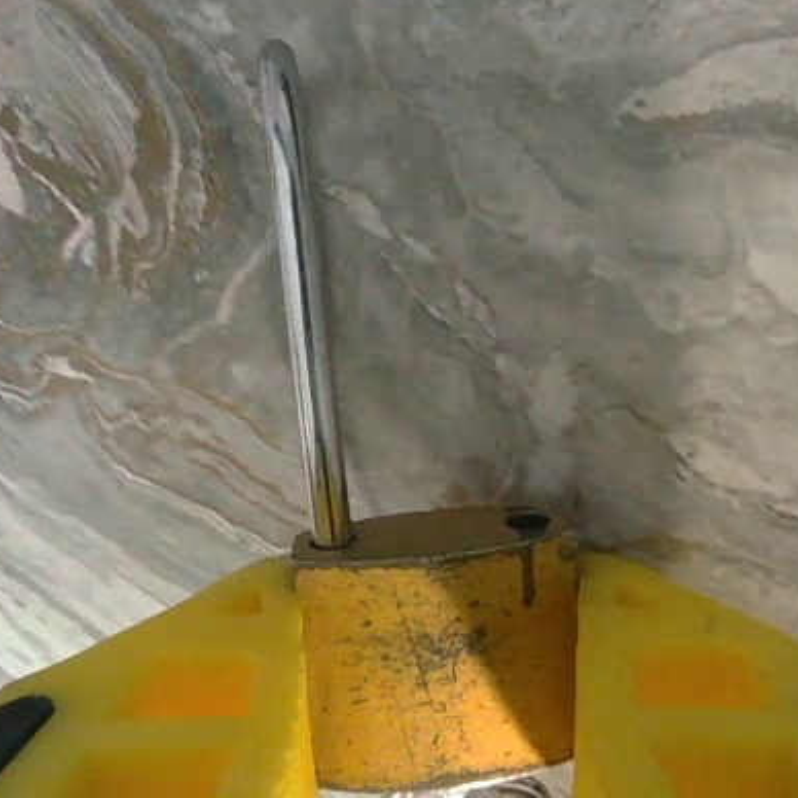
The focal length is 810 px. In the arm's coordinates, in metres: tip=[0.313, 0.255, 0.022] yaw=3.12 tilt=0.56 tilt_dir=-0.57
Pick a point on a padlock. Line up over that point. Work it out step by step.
Padlock: at (426, 659)
Going straight down, the gripper lands at: (441, 609)
Error right in the picture ≈ 0.005 m
Error up in the picture ≈ 0.002 m
Picture right, in the arm's axes = (cos(yaw), sin(yaw)) = (cos(3.12), sin(3.12)) = (-1.000, 0.022)
Picture up, in the arm's axes = (-sin(yaw), cos(yaw)) = (-0.022, -1.000)
Move = error right × picture right + error up × picture up = 0.005 × (-1.000, 0.022) + 0.002 × (-0.022, -1.000) = (-0.005, -0.002) m
Target = tip + move = (0.313, 0.255) + (-0.005, -0.002) = (0.308, 0.253) m
Distance to move = √((-0.005)² + (-0.002)²) = 0.005 m
Lined up before the move (within 0.02 m)? 0.005 < 0.02, so yes
